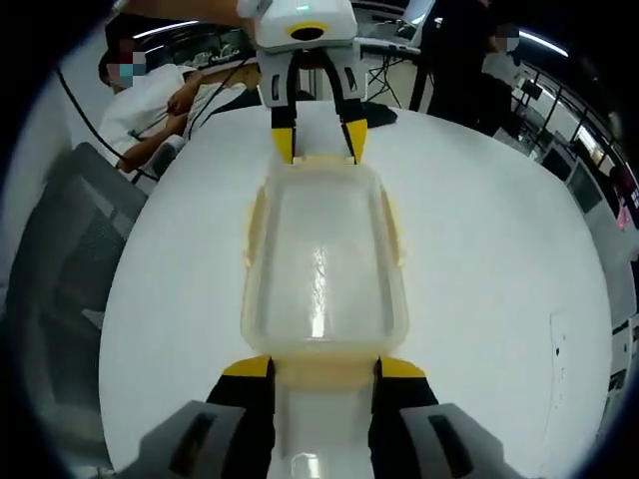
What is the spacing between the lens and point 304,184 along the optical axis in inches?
8.40

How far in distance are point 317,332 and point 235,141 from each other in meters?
0.313

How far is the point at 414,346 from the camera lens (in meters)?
0.145

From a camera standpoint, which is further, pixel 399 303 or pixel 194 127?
pixel 194 127

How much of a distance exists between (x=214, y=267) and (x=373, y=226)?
0.157m

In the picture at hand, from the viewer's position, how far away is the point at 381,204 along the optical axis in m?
0.199

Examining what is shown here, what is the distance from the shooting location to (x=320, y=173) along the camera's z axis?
0.210m

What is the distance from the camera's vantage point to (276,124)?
0.170 meters

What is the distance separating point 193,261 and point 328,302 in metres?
0.140

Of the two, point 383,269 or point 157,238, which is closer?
point 383,269

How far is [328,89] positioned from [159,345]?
193.0cm

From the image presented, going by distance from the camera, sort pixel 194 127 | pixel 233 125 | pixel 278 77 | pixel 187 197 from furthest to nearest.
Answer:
pixel 194 127 → pixel 233 125 → pixel 187 197 → pixel 278 77

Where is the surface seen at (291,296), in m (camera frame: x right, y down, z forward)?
(-0.023, 0.033, 0.161)

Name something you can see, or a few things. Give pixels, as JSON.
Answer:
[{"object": "person", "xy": [150, 90]}, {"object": "chair", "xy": [60, 259]}]

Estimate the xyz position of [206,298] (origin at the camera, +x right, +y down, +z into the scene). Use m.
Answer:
(-0.103, 0.039, 0.166)

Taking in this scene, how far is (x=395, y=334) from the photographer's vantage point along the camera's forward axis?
150 mm

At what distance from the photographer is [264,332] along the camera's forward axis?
140 millimetres

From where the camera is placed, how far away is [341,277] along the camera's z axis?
0.173 m
